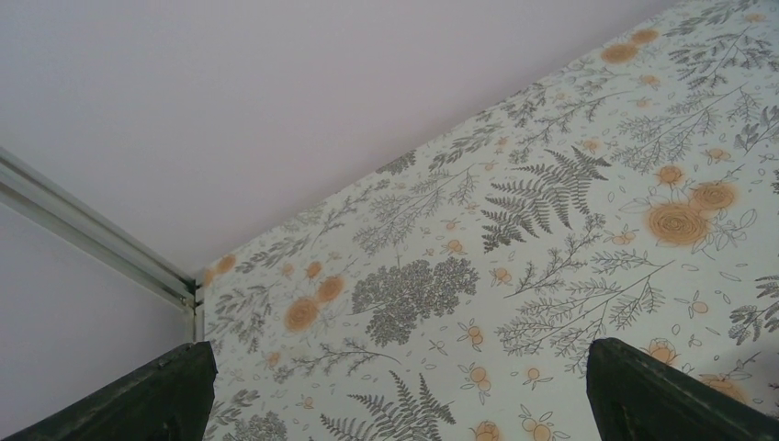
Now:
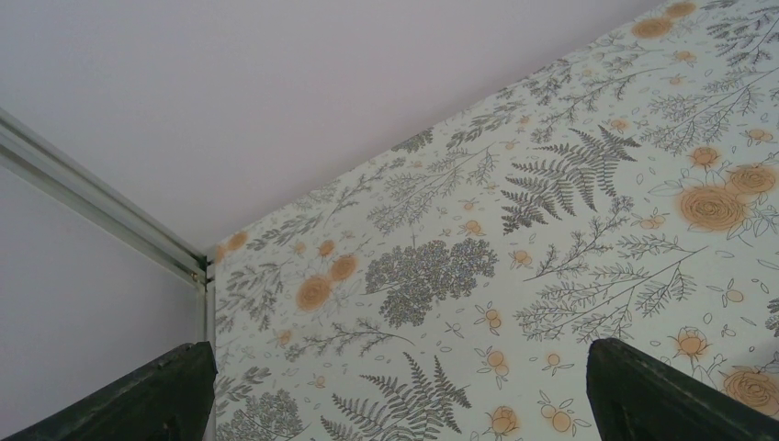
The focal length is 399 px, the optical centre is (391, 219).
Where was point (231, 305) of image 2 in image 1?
[220, 328]
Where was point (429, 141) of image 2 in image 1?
[412, 162]
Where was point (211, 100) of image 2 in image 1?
[199, 128]
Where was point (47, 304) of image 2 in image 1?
[34, 333]
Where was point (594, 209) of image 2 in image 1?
[569, 226]
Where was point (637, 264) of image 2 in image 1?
[609, 278]
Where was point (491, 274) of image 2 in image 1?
[472, 291]
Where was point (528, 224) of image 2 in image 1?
[507, 242]
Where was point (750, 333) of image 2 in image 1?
[714, 342]
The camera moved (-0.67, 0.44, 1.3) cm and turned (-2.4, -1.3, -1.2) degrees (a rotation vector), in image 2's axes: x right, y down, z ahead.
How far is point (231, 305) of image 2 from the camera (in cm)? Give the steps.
Same point in image 1: (220, 328)
Lens distortion: small
Without the rotation = (220, 328) rotated by (2.4, 1.3, 1.2) degrees = (230, 306)
Parallax in x = 230 − 231 = -1 px, too small to triangulate
Depth by eye ≈ 44.9 cm
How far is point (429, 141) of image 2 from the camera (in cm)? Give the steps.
Same point in image 1: (412, 162)
Lens distortion: small
Without the rotation = (412, 162) rotated by (2.4, 1.3, 1.2) degrees = (423, 145)
Parallax in x = 423 − 429 = -6 px, too small to triangulate
Depth by eye ≈ 49.0 cm
